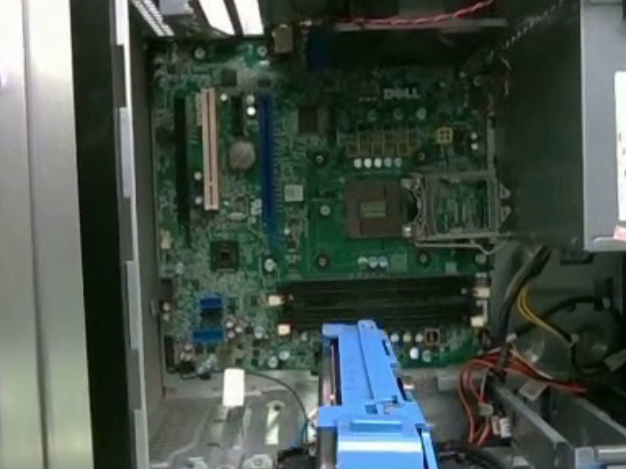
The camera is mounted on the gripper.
> Range to point [13, 85] in centimetres?
48.3 centimeters
> i need the depth for point [107, 77]
I need it in centimetres.
31.6 centimeters
> From the camera, how far is point [393, 192] in centimetres?
47.4 centimeters
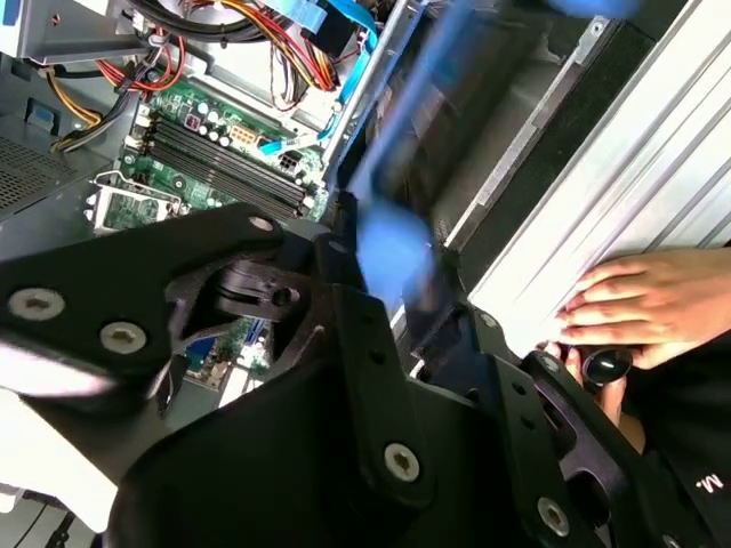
> Range to point [449, 296] in centimetres?
12.8 centimeters
> i need the depth for point [141, 66]
I need it in centimetres.
32.8 centimeters
> From the camera, how far is point [347, 263] in centimetres?
11.0 centimeters
